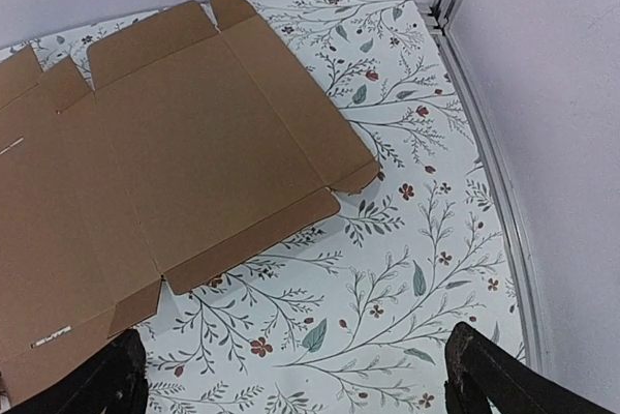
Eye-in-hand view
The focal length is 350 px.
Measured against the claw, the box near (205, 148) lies left.
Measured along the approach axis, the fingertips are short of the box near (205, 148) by 27.9 centimeters.
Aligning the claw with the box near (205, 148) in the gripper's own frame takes 9.1 centimeters left and 4.5 centimeters down.
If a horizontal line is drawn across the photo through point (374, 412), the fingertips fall above it.
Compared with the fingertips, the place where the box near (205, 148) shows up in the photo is higher.
